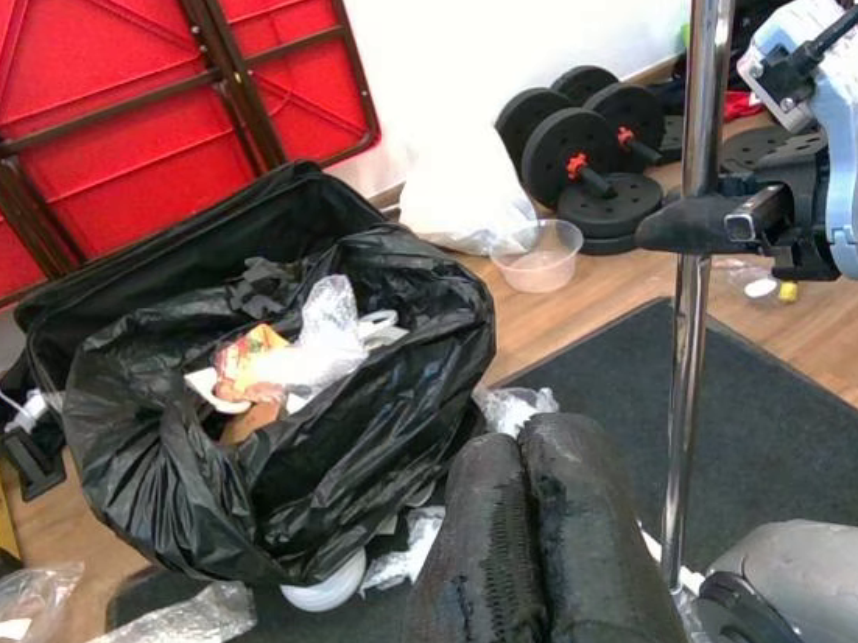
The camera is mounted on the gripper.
- the black rubbish bag at (274, 508) span across: 19.5in
- proximity winner the thin metal pole at (690, 279) vs the black rubbish bag at (274, 508): the thin metal pole
